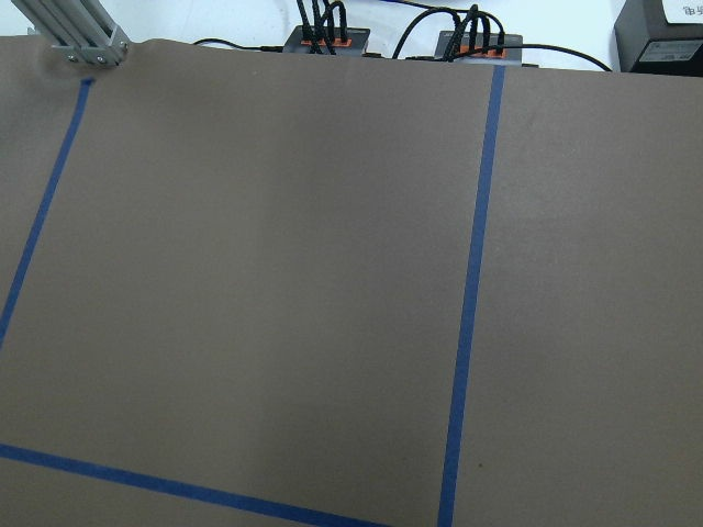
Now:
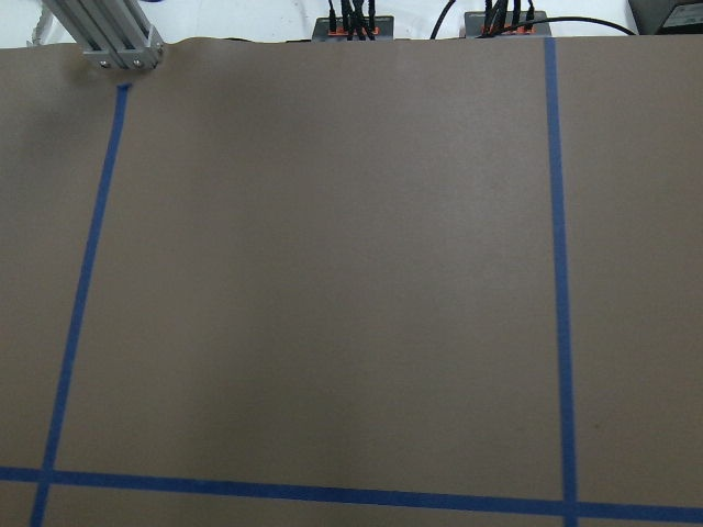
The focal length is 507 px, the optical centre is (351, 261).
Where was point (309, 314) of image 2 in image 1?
[220, 319]
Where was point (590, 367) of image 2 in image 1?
[482, 404]
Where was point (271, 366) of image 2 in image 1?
[178, 364]
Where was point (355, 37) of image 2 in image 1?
[322, 48]
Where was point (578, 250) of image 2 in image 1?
[491, 285]
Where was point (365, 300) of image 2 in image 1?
[275, 311]
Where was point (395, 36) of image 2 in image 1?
[368, 50]
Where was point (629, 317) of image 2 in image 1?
[531, 359]
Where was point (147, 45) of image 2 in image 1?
[109, 44]
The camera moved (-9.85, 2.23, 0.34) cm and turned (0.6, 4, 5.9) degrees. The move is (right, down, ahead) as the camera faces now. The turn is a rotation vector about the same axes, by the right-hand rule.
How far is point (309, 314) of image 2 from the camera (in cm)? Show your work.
Match in image 1: (220, 319)
Lens distortion: small
Without the rotation = (220, 319) rotated by (-0.6, -4, -5.9) degrees = (188, 341)
Disparity in x = 188 - 309 = -121 px
Pixels from centre = 188 - 351 = -163 px
Depth = (focal length · move right - pixels from centre · move ahead) / disparity = (507 · (-9.85) - (-163) · 0.34) / (-121) = (-4993.95 - (-55.42)) / (-121) = -4938.53 / (-121) = 40.8 cm
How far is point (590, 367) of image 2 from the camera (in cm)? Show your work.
Match in image 1: (482, 404)
Lens distortion: small
Without the rotation = (482, 404) rotated by (-0.6, -4, -5.9) degrees = (459, 395)
Disparity in x = 459 - 590 = -131 px
Pixels from centre = 459 - 351 = 108 px
Depth = (focal length · move right - pixels from centre · move ahead) / disparity = (507 · (-9.85) - 108 · 0.34) / (-131) = (-4993.95 - 36.72) / (-131) = -5030.67 / (-131) = 38.4 cm
